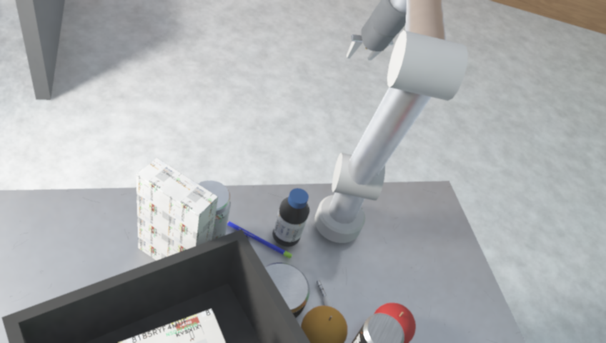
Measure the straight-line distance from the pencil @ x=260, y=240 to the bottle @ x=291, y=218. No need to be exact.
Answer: The distance is about 79 mm.
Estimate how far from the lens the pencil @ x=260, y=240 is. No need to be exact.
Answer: Estimated at 871 mm.
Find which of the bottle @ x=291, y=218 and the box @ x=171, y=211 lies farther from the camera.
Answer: The bottle is further.
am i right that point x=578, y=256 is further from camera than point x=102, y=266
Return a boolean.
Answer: true
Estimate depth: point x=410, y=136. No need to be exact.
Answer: I'd say 2075 mm.
